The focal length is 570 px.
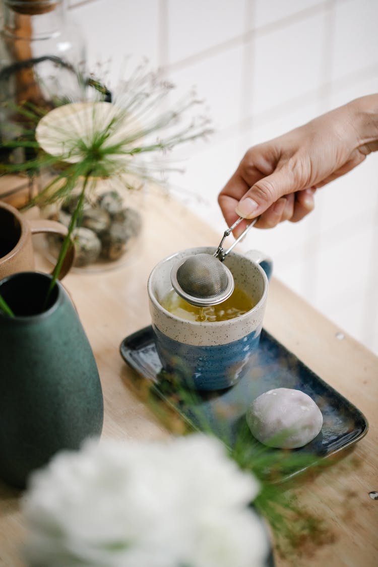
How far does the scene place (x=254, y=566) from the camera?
34 centimetres

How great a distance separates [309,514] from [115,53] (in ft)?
2.72

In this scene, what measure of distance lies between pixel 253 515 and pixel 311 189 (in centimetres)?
54

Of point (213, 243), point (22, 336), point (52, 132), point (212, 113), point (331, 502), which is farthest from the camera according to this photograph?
point (212, 113)

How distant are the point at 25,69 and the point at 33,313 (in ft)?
1.53

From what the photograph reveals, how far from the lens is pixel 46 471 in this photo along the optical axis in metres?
0.36

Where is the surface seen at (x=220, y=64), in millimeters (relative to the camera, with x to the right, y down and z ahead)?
(64, -445, 1154)

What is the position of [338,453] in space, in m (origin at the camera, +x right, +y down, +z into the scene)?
(0.15, 0.17, 0.57)

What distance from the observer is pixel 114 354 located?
70 cm

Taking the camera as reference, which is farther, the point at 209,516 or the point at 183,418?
the point at 183,418

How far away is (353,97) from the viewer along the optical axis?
4.67 feet

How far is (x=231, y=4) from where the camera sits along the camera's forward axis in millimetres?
1080

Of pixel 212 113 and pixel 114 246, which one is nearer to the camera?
pixel 114 246

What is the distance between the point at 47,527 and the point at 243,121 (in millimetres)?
1092

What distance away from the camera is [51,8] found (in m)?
0.78

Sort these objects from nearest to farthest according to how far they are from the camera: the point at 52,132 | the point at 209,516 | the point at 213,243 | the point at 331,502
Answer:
the point at 209,516, the point at 331,502, the point at 52,132, the point at 213,243

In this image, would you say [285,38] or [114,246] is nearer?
[114,246]

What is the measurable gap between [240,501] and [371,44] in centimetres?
130

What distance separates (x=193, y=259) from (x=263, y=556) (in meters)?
0.30

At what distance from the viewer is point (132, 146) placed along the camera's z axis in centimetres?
76

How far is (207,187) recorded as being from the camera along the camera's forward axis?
1.32 m

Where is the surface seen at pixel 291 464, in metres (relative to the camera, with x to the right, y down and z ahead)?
(0.10, 0.17, 0.53)

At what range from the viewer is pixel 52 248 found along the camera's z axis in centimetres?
81
